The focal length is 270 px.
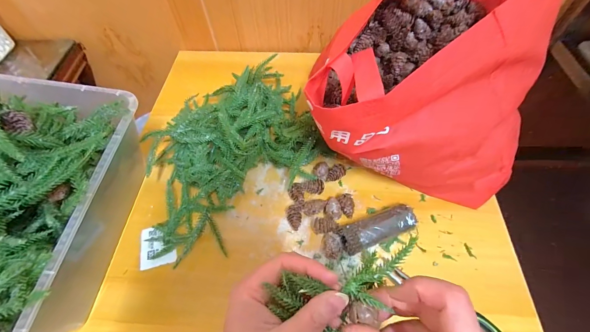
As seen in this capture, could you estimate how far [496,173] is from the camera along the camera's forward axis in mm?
379

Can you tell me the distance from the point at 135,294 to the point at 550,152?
2.654ft

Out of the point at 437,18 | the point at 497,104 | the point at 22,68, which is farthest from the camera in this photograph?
the point at 22,68

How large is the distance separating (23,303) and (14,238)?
6.2 cm

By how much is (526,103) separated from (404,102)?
54.8 cm

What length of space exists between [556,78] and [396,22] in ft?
1.30

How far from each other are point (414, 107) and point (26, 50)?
0.81 m

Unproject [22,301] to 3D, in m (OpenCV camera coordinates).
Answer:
(-0.223, 0.111, 0.222)

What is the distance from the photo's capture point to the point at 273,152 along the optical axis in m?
0.41

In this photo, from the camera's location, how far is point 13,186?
0.26 m

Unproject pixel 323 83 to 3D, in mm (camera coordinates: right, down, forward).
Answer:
(28, -81, 268)

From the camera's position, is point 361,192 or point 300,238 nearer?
point 300,238

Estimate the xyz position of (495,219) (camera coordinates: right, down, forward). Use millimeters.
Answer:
(294, 79, 397)

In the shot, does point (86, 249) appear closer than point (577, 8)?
Yes

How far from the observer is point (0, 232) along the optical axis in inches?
9.93

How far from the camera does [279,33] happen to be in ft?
1.96

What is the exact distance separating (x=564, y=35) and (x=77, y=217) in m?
0.86

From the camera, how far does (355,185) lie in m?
0.43

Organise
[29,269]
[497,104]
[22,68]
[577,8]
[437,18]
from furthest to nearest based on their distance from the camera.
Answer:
[22,68] → [577,8] → [437,18] → [497,104] → [29,269]

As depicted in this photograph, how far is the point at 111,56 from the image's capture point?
665mm

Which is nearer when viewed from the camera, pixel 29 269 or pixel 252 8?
pixel 29 269

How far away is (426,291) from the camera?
156 millimetres

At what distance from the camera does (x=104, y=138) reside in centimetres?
30.8
